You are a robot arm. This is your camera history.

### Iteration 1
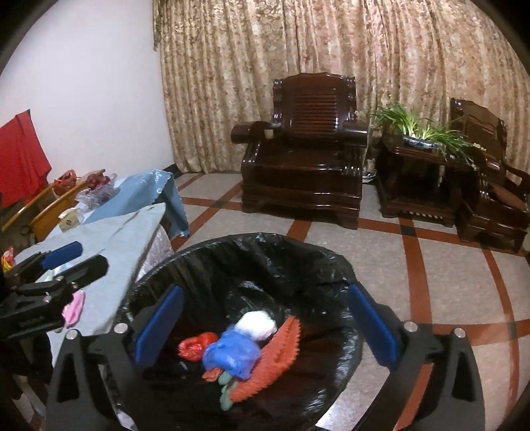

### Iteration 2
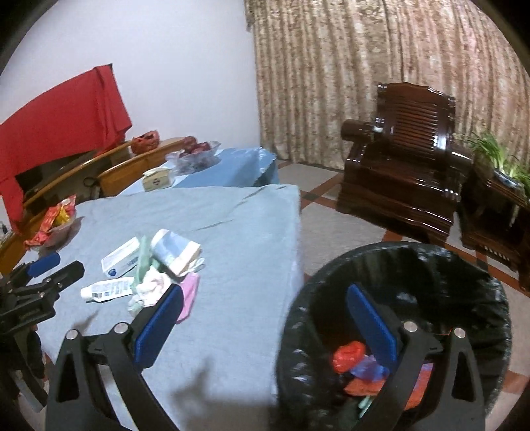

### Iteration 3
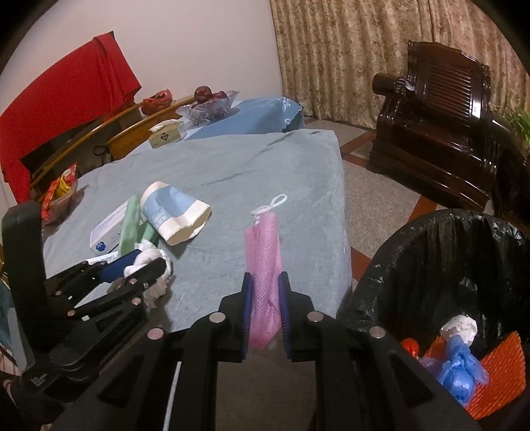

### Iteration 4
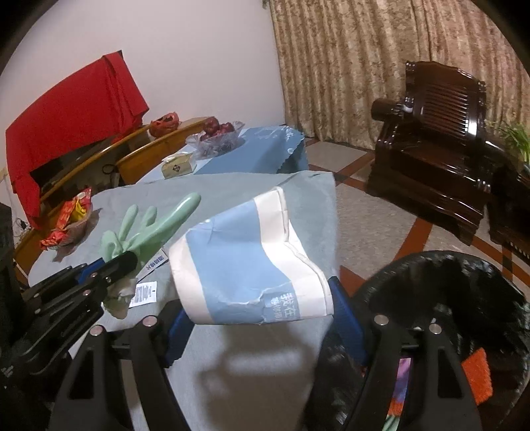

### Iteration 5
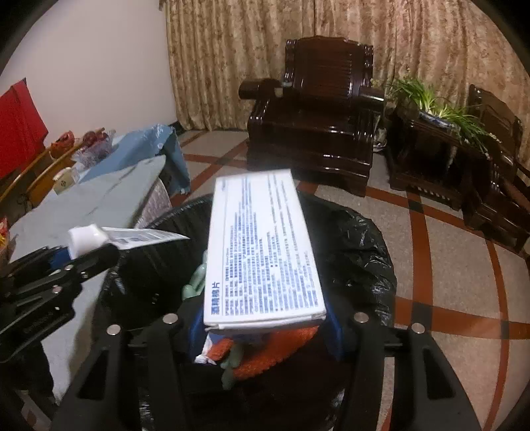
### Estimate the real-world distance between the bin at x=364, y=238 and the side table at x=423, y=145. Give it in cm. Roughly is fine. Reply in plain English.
My estimate is 127 cm.

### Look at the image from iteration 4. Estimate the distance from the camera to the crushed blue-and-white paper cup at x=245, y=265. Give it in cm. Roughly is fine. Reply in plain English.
It's roughly 10 cm from the lens.

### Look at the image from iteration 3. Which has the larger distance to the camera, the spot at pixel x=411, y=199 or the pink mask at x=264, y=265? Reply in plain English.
Farther: the spot at pixel x=411, y=199

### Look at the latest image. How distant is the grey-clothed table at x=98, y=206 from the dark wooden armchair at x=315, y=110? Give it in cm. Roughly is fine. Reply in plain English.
I'd say 156 cm.

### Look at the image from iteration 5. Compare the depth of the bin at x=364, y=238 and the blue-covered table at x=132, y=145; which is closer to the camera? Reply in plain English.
The bin is the nearer one.

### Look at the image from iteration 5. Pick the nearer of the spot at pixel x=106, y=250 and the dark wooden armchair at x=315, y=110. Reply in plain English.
The spot at pixel x=106, y=250, by the look of it.

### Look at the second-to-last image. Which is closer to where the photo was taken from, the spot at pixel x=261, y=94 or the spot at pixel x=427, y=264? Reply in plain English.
I'd say the spot at pixel x=427, y=264.

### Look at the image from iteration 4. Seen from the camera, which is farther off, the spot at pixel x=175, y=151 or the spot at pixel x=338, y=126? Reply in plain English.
The spot at pixel x=338, y=126, it's more distant.

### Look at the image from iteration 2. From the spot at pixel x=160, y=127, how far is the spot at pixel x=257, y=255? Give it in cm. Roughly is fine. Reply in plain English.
Close to 187 cm.

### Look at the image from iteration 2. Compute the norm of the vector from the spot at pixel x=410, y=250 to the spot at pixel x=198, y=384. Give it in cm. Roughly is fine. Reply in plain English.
36 cm or so.

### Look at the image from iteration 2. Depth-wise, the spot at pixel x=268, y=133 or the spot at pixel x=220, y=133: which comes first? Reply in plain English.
That's the spot at pixel x=220, y=133.

